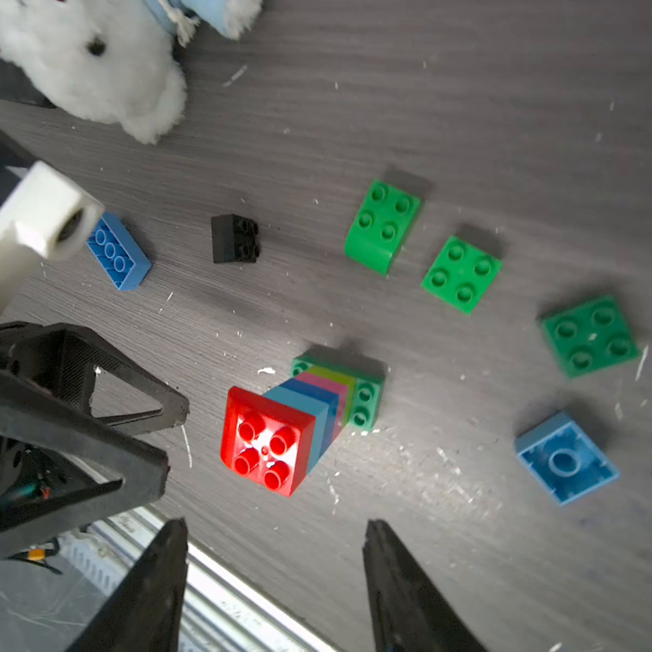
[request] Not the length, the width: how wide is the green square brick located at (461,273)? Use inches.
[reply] 1.3 inches
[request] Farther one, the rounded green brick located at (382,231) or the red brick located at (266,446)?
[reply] the rounded green brick
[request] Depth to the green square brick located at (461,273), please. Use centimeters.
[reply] 21.0 centimeters
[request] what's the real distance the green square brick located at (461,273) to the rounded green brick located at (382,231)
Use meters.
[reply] 0.051 meters
